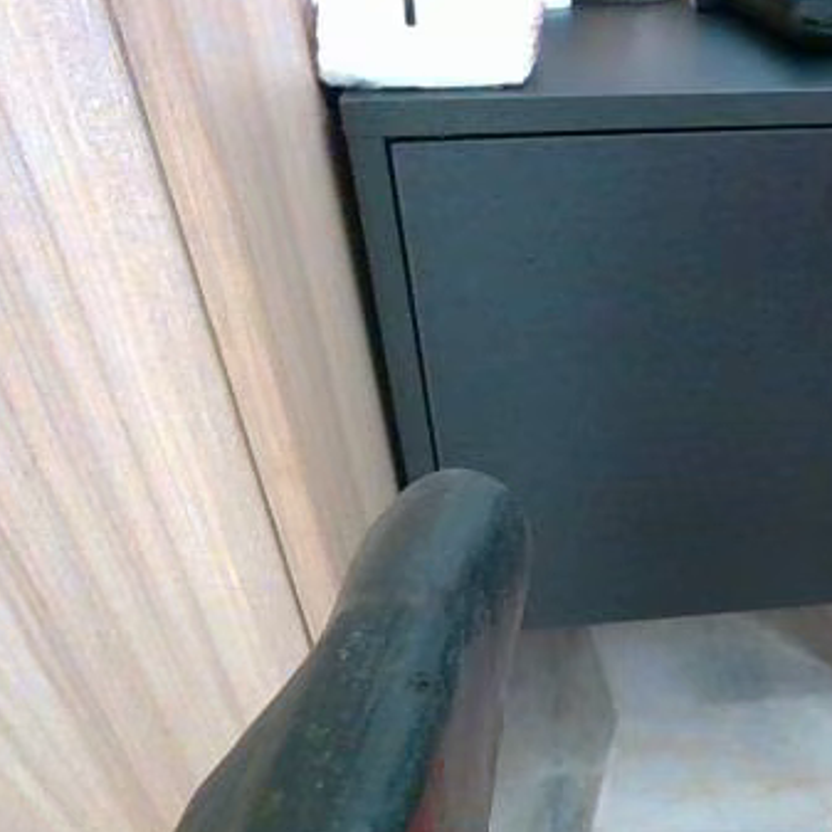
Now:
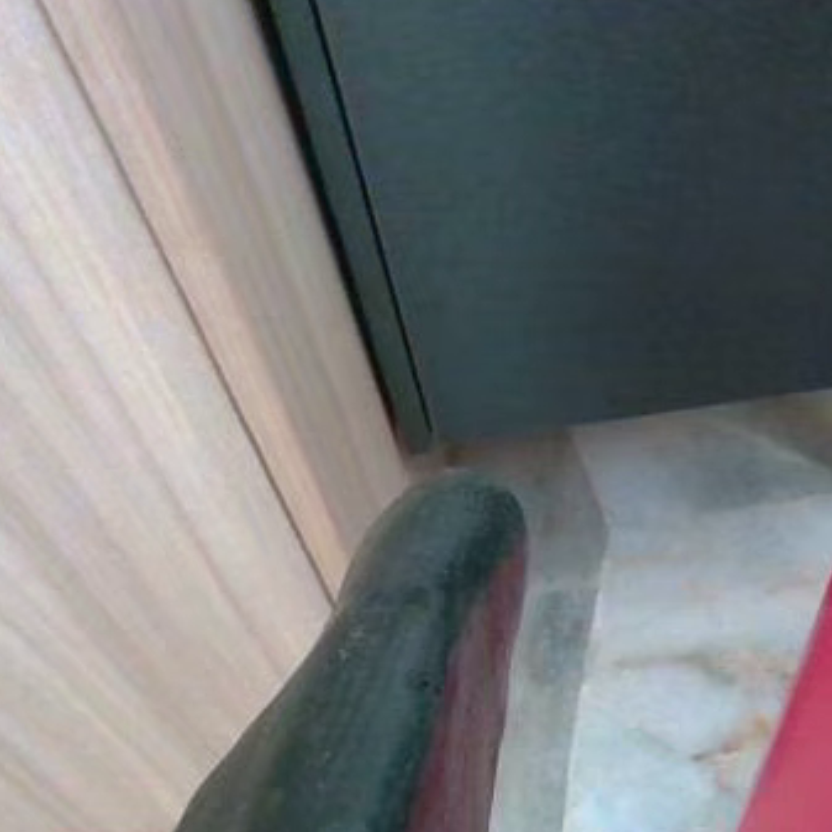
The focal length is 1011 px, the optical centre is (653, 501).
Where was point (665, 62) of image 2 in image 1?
[707, 315]
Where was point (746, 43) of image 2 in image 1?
[781, 303]
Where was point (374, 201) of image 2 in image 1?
[433, 415]
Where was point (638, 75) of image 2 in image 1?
[682, 324]
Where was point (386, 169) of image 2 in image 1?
[448, 388]
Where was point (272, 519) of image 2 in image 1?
hidden
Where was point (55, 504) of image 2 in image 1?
[117, 687]
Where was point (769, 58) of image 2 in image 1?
[800, 316]
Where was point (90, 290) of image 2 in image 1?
[186, 507]
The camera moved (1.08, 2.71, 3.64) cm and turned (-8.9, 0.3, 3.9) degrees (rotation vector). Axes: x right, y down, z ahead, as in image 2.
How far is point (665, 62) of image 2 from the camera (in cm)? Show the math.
Same point in image 1: (707, 315)
Lens distortion: small
With the camera's turn undone = (707, 315) rotated by (8.9, -0.3, -3.9) degrees = (685, 143)
Disparity in y = 143 - 62 = 81 px
Pixels from centre = 143 - 501 = -358 px
Depth = (focal length · move down - pixels from centre · move ahead) / disparity = (1011 · 2.71 - (-358) · 3.64) / 81 = (2739.81 - (-1303.12)) / 81 = 4042.93 / 81 = 49.9 cm
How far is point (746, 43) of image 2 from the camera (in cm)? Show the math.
Same point in image 1: (781, 303)
Lens distortion: small
With the camera's turn undone = (781, 303) rotated by (8.9, -0.3, -3.9) degrees = (761, 125)
Disparity in y = 125 - 43 = 82 px
Pixels from centre = 125 - 501 = -376 px
Depth = (focal length · move down - pixels from centre · move ahead) / disparity = (1011 · 2.71 - (-376) · 3.64) / 82 = (2739.81 - (-1368.64)) / 82 = 4108.45 / 82 = 50.1 cm
